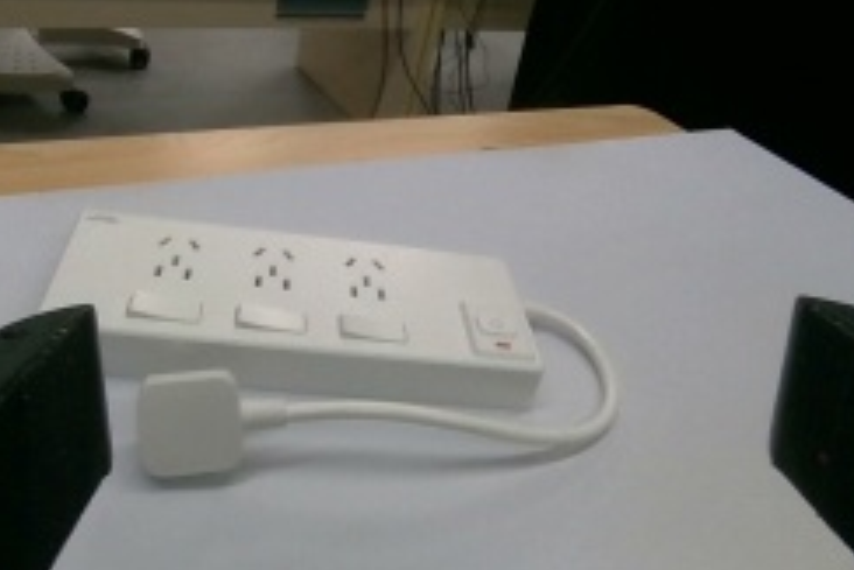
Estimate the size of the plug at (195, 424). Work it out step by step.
True size ≈ 3.6 cm
Opposite edges: (138, 424), (243, 424)
Size in the image = 243 − 138 = 105 px
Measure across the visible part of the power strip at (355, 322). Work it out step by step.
True size ≈ 20.9 cm
Opposite edges: (49, 286), (532, 344)
Size in the image = √((532 − 49)² + (344 − 286)²) = 486 px
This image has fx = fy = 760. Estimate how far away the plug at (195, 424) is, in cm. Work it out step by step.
Depth = focal length × true size ÷ size in the image = 760 × 3.6 ÷ 105 = 26.1 cm
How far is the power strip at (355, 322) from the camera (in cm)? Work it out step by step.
Depth = focal length × true size ÷ size in the image = 760 × 20.9 ÷ 486 = 32.7 cm
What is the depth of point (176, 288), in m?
0.326
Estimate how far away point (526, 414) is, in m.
0.341
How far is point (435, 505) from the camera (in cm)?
29.2
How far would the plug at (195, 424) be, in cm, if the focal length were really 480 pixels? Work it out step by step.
Depth = focal length × true size ÷ size in the image = 480 × 3.6 ÷ 105 = 16.5 cm
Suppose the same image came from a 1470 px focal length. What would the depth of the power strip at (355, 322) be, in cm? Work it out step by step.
Depth = focal length × true size ÷ size in the image = 1470 × 20.9 ÷ 486 = 63.2 cm
